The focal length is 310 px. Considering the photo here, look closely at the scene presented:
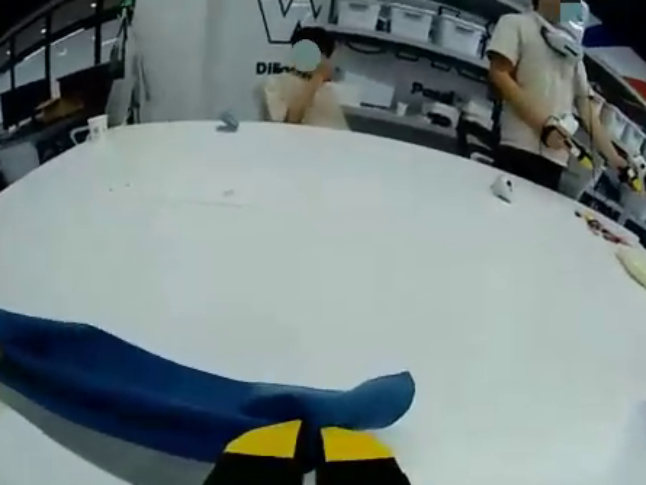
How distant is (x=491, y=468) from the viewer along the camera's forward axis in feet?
0.44

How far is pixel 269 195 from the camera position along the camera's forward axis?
414mm

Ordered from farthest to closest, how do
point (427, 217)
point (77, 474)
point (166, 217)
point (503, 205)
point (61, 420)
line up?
point (503, 205) → point (427, 217) → point (166, 217) → point (61, 420) → point (77, 474)

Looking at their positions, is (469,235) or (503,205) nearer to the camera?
(469,235)

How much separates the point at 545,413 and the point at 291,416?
208mm

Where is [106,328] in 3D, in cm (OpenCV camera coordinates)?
(-17.3, 6.5, 19.4)

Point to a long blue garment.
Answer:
(154, 386)

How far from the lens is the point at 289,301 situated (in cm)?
24.6

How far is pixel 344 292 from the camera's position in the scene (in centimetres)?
26.3

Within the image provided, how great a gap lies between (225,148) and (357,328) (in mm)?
507

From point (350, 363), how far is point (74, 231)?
37.7 centimetres

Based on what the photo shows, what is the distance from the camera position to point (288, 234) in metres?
0.33

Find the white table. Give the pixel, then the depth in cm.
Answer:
(401, 256), 32.1 cm

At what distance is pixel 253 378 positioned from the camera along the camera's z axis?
0.596ft

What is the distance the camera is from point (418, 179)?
543 millimetres

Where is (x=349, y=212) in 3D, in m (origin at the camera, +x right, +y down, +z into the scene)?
(0.034, -0.038, 0.392)

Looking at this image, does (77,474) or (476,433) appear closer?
(77,474)

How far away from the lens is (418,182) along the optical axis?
0.53 m

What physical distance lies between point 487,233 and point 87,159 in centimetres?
84.8
